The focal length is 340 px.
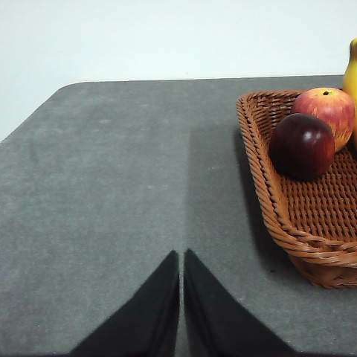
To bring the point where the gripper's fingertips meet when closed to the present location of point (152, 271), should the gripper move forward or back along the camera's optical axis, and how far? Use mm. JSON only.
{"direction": "forward", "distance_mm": 150}

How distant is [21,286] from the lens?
10.48 inches

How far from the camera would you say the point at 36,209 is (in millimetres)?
348

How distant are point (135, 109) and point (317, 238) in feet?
1.42

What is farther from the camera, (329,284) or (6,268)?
(6,268)

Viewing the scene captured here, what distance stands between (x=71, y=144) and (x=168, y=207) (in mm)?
203

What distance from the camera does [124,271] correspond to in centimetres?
27.4

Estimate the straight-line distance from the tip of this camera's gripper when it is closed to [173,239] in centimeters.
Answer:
18.2

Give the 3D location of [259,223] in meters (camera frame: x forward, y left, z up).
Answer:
(0.316, -0.076, -0.042)

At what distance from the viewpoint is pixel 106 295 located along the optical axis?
0.841ft

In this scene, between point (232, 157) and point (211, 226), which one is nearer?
point (211, 226)

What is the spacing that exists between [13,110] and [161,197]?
547 mm

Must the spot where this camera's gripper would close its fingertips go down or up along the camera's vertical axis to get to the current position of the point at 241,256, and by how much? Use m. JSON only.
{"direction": "down", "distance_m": 0.035}

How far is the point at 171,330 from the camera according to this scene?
3.94 inches

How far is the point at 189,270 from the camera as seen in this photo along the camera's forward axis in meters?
0.10

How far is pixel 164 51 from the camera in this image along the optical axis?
67.8 cm

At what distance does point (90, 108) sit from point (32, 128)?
0.11 meters

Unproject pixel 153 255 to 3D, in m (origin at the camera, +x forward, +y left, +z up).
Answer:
(0.289, 0.021, -0.065)

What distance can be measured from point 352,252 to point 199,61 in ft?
1.83

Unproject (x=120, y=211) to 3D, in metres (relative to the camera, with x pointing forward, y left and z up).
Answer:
(0.342, 0.058, -0.033)

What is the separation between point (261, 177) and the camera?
271 millimetres

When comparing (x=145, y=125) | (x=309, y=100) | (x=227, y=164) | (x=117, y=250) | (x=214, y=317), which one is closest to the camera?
(x=214, y=317)

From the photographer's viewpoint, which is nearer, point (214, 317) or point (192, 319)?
point (214, 317)

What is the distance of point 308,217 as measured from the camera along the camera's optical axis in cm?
30.5

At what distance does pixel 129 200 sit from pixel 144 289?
0.27 metres

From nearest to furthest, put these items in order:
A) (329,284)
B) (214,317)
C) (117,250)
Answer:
1. (214,317)
2. (329,284)
3. (117,250)

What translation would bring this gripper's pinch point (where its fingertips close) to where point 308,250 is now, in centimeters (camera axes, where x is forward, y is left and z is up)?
(8.6, -7.8, -1.5)
